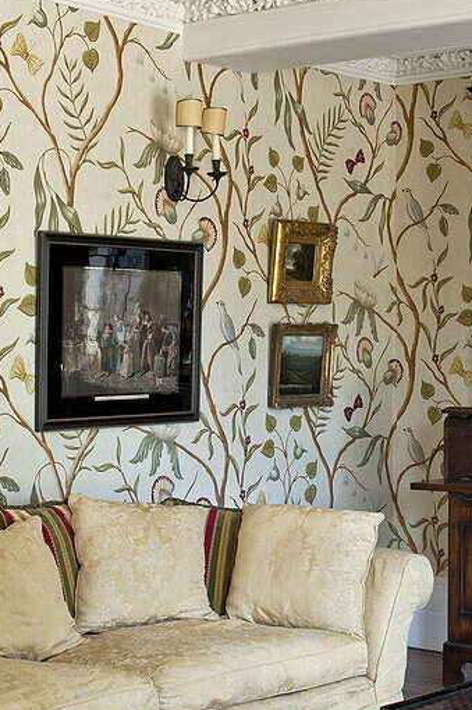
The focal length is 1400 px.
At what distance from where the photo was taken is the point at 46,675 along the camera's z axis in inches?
155

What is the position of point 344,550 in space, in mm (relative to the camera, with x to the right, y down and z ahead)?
(379, 683, 4856)

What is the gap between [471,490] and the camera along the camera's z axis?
591 centimetres

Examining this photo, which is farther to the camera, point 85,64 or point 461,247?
point 461,247

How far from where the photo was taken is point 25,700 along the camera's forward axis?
3720 mm

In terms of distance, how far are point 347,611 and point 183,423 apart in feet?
4.47

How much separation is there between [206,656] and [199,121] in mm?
2309

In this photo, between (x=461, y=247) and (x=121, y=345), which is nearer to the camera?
(x=121, y=345)

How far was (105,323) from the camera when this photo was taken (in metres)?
5.50

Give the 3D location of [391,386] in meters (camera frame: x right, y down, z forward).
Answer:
(0.79, 0.16, 7.05)

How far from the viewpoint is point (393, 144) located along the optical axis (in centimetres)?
698

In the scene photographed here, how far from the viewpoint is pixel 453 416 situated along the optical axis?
6.22 meters

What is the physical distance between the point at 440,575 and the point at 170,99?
270 cm

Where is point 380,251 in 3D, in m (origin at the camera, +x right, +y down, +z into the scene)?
(0.72, -0.51, 6.94)

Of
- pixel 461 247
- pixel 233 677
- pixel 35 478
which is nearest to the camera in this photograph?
pixel 233 677

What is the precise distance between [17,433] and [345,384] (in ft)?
6.79

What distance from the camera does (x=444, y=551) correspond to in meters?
6.90

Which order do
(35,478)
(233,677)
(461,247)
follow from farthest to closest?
(461,247) → (35,478) → (233,677)

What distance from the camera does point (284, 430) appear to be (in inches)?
253

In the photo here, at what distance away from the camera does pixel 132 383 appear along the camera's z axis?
5.62 metres

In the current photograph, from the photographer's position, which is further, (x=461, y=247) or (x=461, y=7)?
(x=461, y=247)

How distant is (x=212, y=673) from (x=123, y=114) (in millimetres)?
2372

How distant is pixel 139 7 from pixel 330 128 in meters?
1.35
